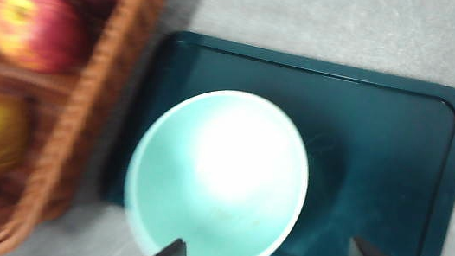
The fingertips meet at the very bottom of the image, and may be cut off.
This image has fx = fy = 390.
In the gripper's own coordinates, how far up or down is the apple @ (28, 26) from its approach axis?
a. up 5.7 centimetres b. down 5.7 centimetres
a
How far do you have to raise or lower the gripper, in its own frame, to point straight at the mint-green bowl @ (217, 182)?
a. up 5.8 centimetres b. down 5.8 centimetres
b
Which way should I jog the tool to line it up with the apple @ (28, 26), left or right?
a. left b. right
a
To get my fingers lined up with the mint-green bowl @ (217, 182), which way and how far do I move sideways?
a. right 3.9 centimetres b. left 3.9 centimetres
b
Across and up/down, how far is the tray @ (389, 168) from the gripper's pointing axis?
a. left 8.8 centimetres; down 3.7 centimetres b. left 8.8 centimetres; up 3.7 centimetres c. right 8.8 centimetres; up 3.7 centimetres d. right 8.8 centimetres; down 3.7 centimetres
d
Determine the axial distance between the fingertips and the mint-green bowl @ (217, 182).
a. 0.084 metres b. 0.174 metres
b
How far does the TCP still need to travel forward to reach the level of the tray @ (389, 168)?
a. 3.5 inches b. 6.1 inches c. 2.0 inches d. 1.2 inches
b
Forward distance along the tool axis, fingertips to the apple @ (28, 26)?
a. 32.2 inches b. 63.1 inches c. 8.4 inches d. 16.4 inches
c
